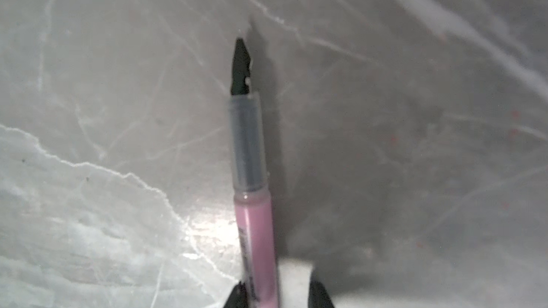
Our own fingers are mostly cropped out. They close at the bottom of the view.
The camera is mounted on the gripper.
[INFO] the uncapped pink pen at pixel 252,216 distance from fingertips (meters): 0.038
